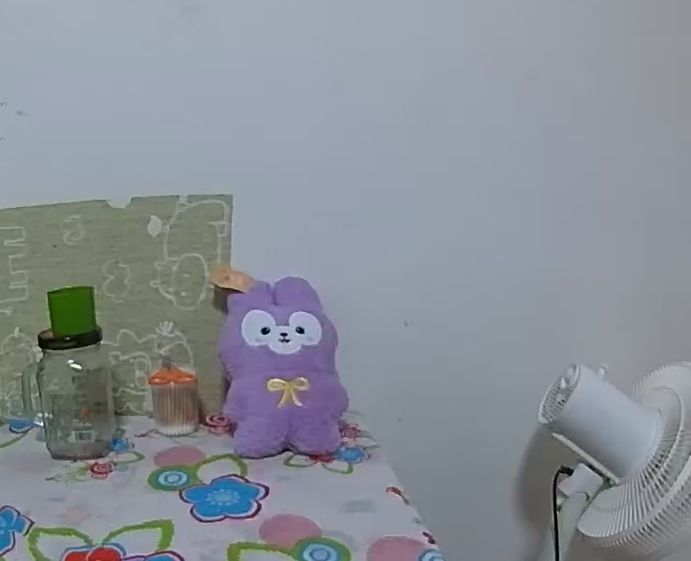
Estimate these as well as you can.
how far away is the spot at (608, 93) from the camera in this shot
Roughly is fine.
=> ~816 mm
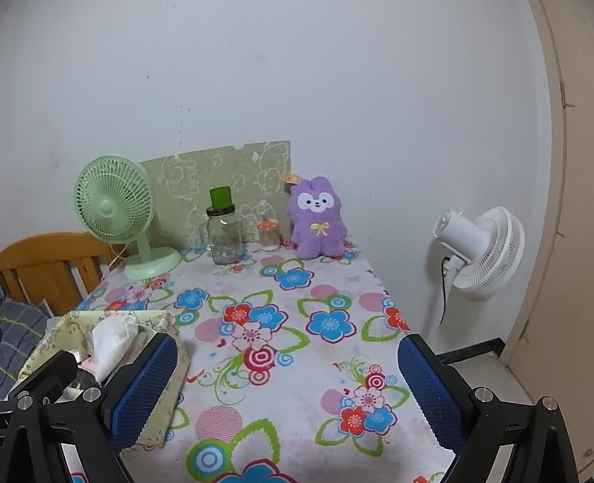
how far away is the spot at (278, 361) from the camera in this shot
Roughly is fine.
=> ~357 mm
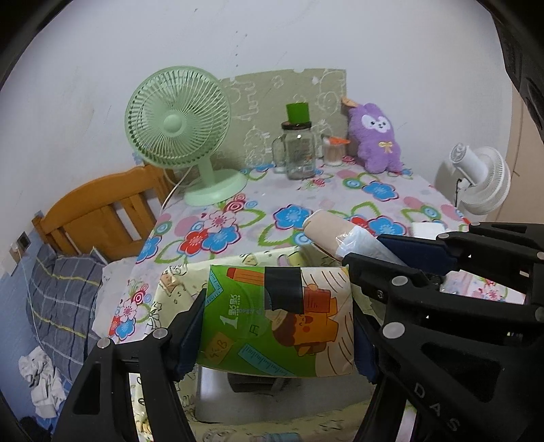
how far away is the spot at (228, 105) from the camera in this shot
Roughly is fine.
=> ~332 mm
